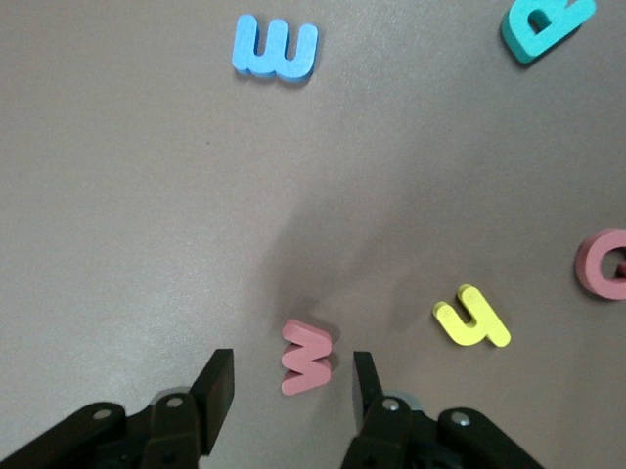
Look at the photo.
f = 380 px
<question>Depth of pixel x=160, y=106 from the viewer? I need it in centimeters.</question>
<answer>approximately 18 cm</answer>
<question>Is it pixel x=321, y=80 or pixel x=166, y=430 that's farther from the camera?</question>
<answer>pixel x=321, y=80</answer>
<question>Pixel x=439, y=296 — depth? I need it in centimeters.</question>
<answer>approximately 18 cm</answer>
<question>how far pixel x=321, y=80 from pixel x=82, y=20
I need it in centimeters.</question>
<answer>approximately 12 cm</answer>
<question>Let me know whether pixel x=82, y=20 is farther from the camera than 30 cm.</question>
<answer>no</answer>
